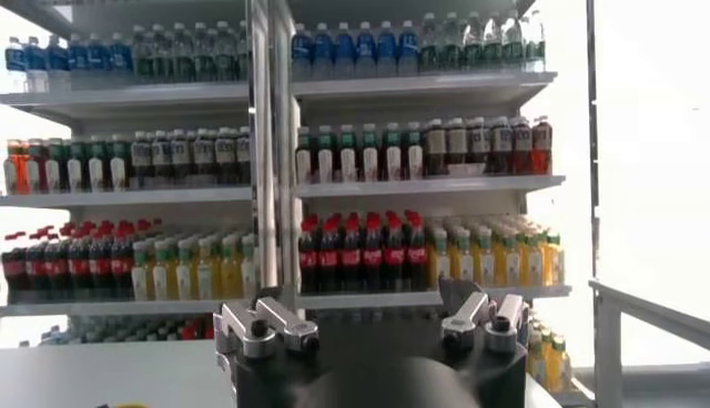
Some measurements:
Need to know if pixel column 458, row 193 is further from the camera than pixel column 572, row 192.
yes
What's the camera's distance to pixel column 66, row 159 (cm)? Digits only.
124
How far back from the lens is pixel column 257, row 182 (cm)? Digits only.
107
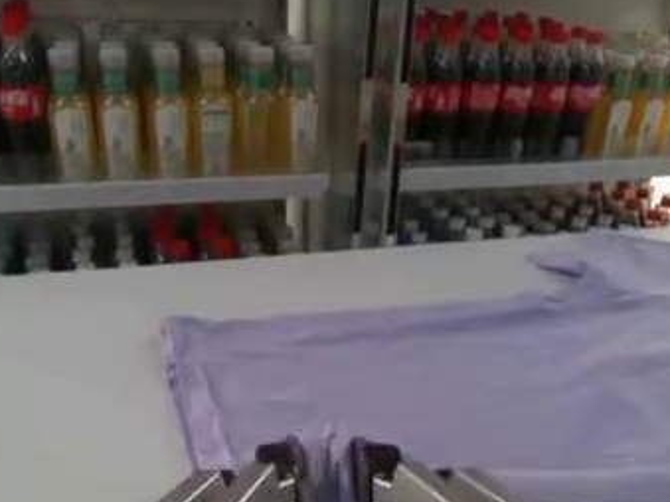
Need to know if pixel column 12, row 109 is further from the camera than pixel column 653, row 250.
yes
What's the camera's distance to pixel column 354, row 291 (cm)? Digits only.
52
How far back from the lens is pixel column 481, row 62 (cm)? Digits only.
117
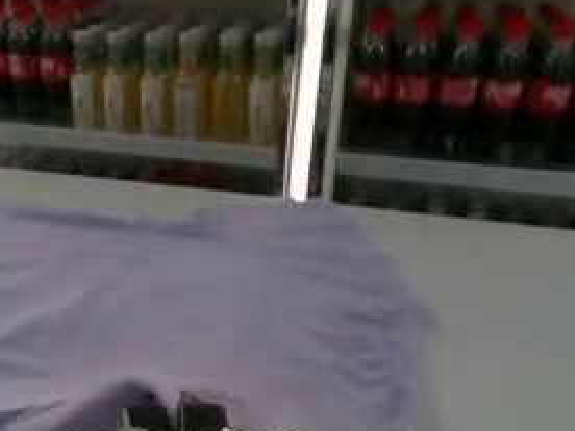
Need to know if pixel column 51, row 163 is further from the camera than pixel column 336, row 94.
yes
What's the camera's distance to pixel column 478, row 130 (cm)? Digits only.
128
How far back from the lens is pixel column 521, row 344 (cm)? Digits only.
54
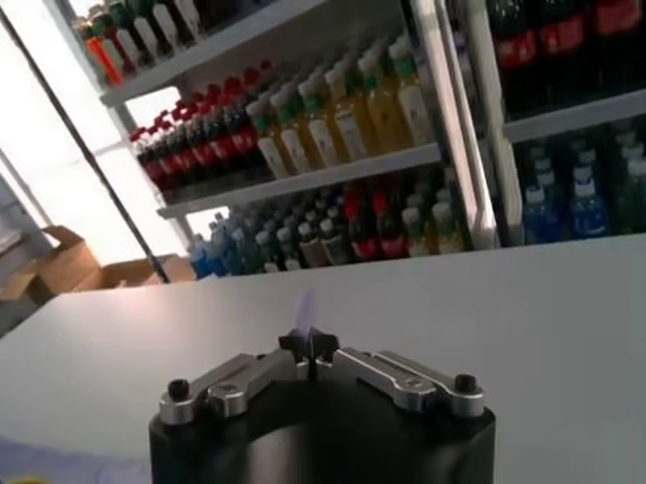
Need to know if pixel column 217, row 23 is further from the camera than pixel column 472, row 53.
yes
What's the camera's distance to pixel column 16, row 155 (cm)? Digits only.
263
How far back from the lens is pixel column 312, row 130 (cm)? Digits only.
99
